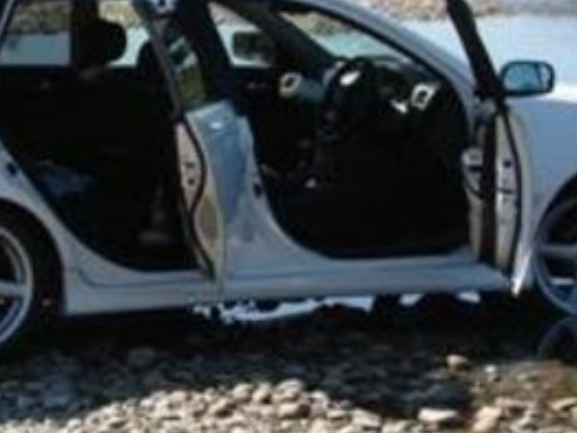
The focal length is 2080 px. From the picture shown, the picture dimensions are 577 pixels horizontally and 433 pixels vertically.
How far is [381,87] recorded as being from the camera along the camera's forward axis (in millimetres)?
9328

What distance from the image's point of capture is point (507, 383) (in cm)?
854

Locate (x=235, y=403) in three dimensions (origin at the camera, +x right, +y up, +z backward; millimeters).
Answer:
(-205, -716, -8052)

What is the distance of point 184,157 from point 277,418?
1355 millimetres

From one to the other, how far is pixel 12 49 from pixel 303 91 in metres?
1.35

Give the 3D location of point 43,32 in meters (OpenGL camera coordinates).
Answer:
(-1.11, 0.84, -9.40)

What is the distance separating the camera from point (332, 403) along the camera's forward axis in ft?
26.5

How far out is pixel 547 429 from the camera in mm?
7887

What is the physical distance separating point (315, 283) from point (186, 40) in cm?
118

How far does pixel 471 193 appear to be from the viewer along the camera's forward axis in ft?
29.6

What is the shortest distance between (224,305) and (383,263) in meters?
0.75

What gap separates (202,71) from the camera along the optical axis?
879cm

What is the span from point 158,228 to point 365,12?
133cm

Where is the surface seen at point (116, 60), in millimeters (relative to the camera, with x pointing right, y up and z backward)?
(-798, 721, -9608)

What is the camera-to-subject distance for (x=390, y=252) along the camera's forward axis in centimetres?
916

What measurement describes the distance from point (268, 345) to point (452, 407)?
3.95 ft

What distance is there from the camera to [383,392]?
329 inches

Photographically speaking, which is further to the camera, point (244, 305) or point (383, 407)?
point (244, 305)

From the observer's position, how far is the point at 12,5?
878 centimetres
